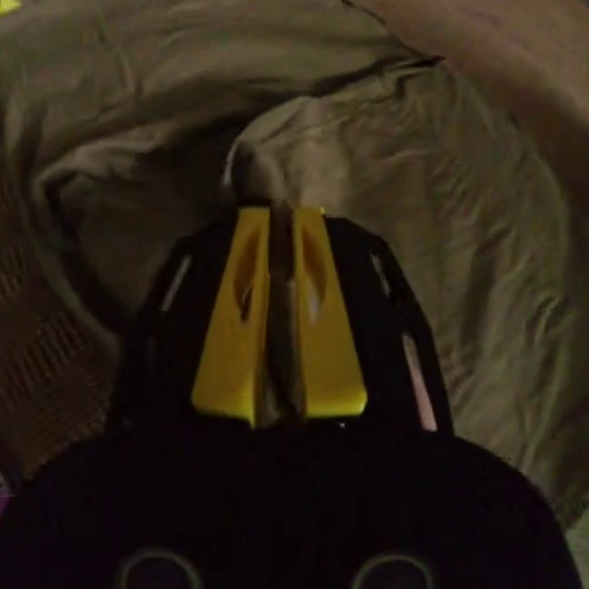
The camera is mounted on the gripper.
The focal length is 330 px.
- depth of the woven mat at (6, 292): 20.9 cm.
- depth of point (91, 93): 24.7 cm.
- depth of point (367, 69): 29.5 cm.
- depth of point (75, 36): 25.2 cm.
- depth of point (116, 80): 25.3 cm.
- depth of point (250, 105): 26.4 cm.
